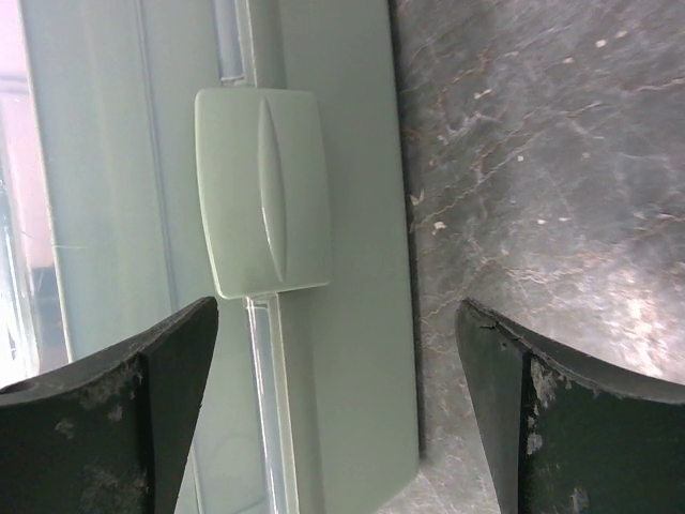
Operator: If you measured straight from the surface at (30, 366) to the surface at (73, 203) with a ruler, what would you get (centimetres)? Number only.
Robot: 7.0
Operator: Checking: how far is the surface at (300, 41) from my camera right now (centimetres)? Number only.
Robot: 20.1
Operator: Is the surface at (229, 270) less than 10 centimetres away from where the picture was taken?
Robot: nope
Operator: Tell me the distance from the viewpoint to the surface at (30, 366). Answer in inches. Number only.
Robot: 6.8
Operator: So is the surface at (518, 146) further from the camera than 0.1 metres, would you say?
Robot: yep
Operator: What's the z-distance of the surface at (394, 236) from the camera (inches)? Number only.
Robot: 10.2
